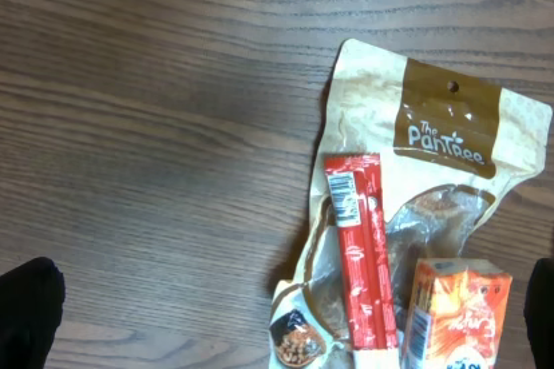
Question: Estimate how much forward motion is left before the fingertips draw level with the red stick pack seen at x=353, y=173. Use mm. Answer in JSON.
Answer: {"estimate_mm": 152}

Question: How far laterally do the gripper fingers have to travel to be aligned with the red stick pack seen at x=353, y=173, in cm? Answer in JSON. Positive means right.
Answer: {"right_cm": 4.0}

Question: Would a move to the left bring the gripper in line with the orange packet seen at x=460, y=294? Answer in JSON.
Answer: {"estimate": false}

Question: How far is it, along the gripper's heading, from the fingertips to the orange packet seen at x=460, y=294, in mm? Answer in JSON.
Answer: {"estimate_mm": 112}

